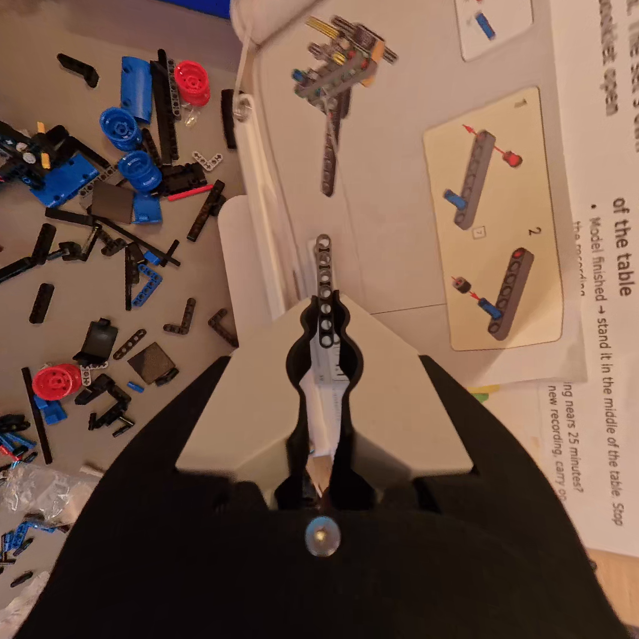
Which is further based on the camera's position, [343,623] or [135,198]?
[135,198]

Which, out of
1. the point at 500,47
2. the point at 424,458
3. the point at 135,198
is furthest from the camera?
the point at 135,198

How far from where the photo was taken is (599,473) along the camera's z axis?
4.60 inches

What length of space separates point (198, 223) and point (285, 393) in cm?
29.3

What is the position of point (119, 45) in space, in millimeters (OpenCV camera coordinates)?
(-197, -270, 311)

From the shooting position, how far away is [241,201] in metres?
0.336

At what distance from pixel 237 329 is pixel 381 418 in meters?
0.283

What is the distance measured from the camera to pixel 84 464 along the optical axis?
304 millimetres

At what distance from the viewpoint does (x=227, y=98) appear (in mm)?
328

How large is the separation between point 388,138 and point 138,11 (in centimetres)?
35.7

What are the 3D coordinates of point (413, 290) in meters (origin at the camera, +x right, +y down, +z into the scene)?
(0.045, -0.013, 0.142)

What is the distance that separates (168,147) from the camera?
1.032 feet

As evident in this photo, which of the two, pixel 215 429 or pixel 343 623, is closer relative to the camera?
pixel 343 623

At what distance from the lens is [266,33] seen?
0.515 feet

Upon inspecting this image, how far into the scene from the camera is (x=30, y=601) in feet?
0.954

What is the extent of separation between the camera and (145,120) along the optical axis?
1.026ft

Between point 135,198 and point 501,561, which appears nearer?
point 501,561

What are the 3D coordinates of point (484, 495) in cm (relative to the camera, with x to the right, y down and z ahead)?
(3.2, 3.5, 5.7)

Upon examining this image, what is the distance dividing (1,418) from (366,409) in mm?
376

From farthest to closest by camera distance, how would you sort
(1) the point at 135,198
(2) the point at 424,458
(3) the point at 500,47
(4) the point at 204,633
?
(1) the point at 135,198, (3) the point at 500,47, (2) the point at 424,458, (4) the point at 204,633

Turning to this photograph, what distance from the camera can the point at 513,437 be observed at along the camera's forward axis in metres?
0.068

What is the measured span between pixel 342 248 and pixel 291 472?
0.113m

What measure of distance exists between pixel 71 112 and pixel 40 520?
39.5cm
